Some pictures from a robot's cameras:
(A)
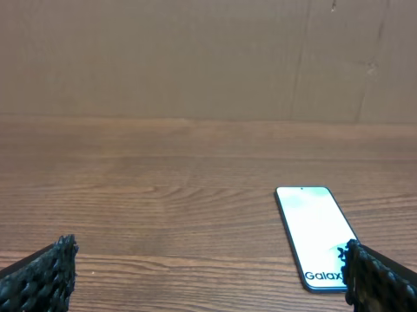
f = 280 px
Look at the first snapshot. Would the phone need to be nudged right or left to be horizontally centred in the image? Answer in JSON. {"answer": "left"}
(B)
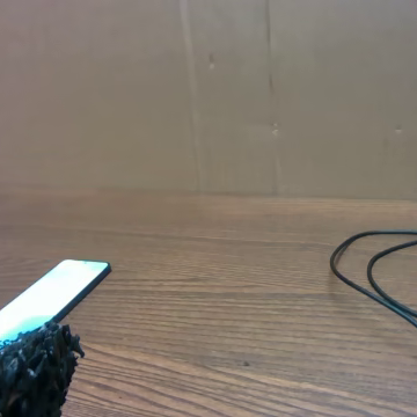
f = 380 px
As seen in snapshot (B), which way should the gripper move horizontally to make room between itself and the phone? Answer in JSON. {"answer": "right"}
